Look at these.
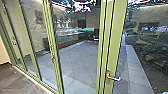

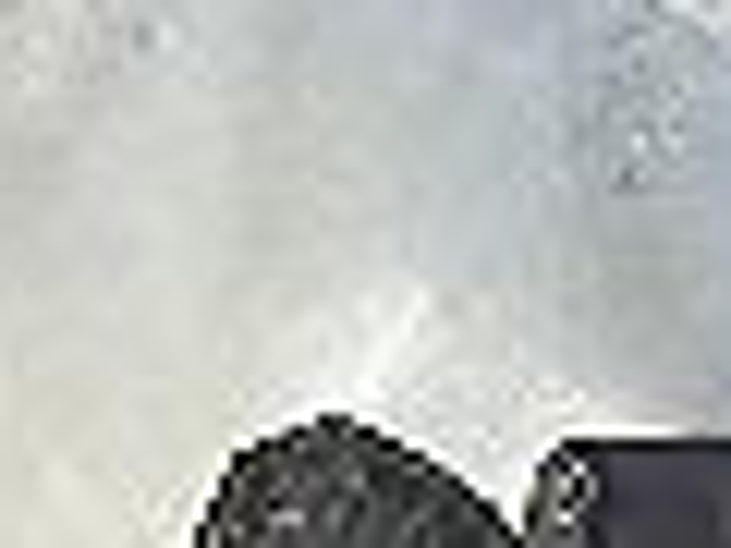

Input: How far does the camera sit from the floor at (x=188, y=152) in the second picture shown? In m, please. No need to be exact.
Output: 2.1
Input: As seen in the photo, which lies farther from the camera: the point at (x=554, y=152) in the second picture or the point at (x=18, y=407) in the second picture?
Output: point at (x=18, y=407) in the second picture
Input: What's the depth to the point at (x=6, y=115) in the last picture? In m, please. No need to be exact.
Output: 2.8
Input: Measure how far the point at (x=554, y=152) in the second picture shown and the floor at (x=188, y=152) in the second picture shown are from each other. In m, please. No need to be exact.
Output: 0.9
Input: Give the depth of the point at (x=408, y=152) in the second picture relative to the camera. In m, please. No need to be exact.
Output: 1.6
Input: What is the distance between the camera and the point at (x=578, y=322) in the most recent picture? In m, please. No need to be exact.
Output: 1.3
